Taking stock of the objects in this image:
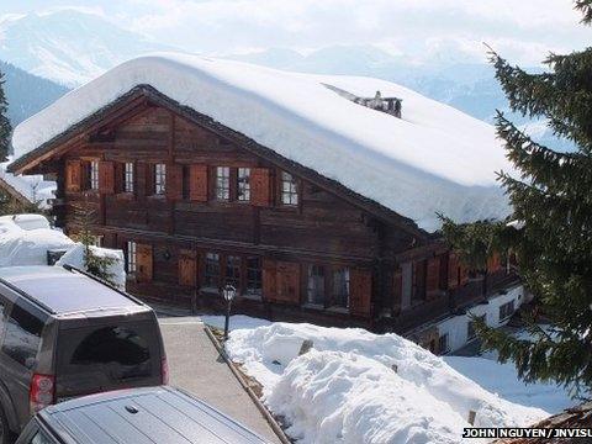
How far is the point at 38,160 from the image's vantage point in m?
23.6

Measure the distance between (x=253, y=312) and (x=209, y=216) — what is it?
125 inches

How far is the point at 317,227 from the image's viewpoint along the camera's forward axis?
62.9 feet

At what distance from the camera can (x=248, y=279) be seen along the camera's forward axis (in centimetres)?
2072

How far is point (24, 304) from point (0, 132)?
7387 centimetres

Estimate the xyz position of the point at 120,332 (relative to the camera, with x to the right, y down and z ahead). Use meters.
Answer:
(-1.87, 1.17, 7.36)

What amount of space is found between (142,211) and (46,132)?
214 inches

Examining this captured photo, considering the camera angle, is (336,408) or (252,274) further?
(252,274)

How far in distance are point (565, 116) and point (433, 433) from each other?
4645 mm

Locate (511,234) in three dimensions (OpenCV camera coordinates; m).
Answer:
(3.03, 0.18, 10.10)

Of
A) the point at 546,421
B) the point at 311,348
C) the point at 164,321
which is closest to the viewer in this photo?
the point at 546,421

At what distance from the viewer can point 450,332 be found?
21992mm

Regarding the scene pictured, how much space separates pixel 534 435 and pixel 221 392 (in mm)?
7709

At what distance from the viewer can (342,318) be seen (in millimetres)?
18818

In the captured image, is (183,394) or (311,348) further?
(311,348)

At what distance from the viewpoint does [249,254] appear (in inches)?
800

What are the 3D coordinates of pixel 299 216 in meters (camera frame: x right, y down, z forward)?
(0.08, -0.15, 19.39)

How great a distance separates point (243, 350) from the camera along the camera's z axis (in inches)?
479

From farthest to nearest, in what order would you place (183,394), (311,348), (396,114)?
1. (396,114)
2. (311,348)
3. (183,394)

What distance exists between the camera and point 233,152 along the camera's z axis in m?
20.1

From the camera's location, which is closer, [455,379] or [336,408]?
[336,408]

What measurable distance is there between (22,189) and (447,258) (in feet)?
106

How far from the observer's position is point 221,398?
9.98 m
